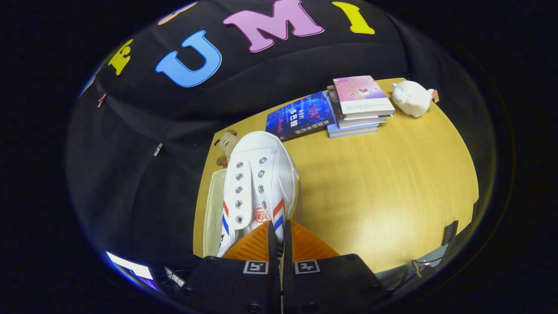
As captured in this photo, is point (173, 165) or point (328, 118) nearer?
point (328, 118)

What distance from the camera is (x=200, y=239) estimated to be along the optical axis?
491mm

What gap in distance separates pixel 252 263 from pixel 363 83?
1.971ft

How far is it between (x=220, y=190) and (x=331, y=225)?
0.314 meters

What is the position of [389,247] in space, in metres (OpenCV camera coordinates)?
(0.257, 0.237, 0.204)

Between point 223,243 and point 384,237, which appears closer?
point 223,243

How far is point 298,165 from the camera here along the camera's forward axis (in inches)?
18.52

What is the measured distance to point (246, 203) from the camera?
5.24 inches

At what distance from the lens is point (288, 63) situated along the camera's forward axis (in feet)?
1.796

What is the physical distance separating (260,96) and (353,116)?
1.677 feet

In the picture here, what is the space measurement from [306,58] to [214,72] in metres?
0.435

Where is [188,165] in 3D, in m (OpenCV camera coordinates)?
(-0.760, 0.072, 1.080)

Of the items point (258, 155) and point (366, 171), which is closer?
point (258, 155)

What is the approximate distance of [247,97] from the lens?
710 mm

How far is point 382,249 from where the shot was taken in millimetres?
209

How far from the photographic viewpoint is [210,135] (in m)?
0.960

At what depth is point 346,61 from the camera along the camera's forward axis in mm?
515
